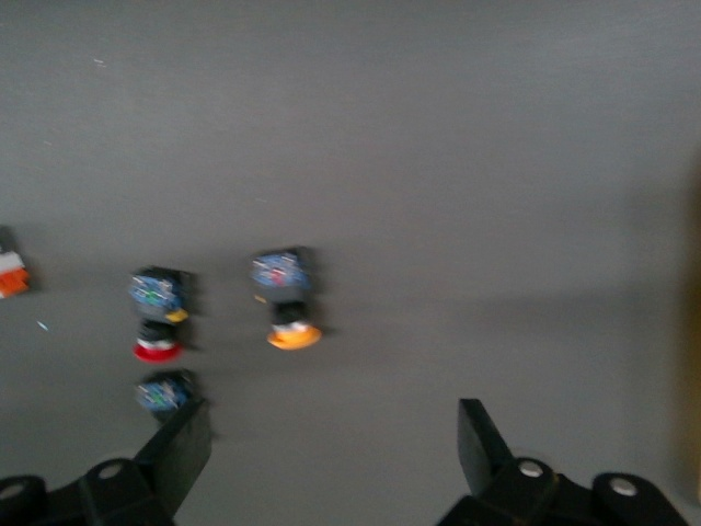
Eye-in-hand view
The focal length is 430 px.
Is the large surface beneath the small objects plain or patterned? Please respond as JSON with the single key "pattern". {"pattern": "plain"}
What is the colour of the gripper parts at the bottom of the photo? The gripper parts are black.
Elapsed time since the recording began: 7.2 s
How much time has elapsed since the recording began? The elapsed time is 7.2 s.
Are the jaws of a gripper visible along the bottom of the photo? Yes, they are visible.
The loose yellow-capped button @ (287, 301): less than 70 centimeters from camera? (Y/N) Y
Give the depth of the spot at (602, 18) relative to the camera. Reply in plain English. About 28 centimeters from the camera.
